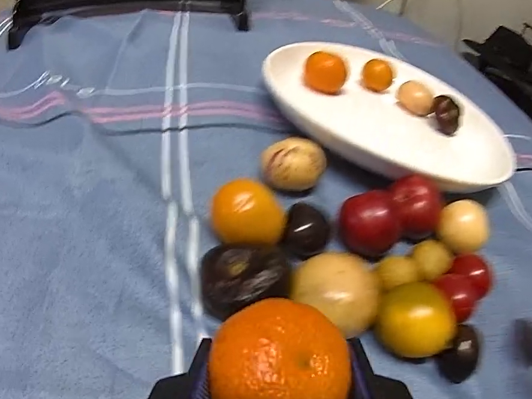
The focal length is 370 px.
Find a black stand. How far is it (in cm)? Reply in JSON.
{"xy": [30, 8], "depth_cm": 35.9}
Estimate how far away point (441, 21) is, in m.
1.10
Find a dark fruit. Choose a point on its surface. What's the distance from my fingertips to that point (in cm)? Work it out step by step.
Where the fingertips would meet: pixel (278, 349), depth ≈ 13.1 cm
Dark fruit: pixel (237, 274), depth ≈ 16.7 cm
Ahead = object depth - fingertip depth = 16.7 - 13.1 = 3.6 cm
Right of the fingertips ≈ -1.9 cm
Down from the fingertips ≈ -2.5 cm
Distance = √(ahead² + right² + down²) = √(3.6² + (-1.9)² + (-2.5)²) = 4.8 cm
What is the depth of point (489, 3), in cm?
103.4
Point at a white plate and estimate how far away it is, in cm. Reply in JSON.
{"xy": [361, 125], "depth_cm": 31.6}
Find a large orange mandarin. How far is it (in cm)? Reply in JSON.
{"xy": [280, 374], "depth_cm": 9.3}
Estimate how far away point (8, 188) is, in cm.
19.6
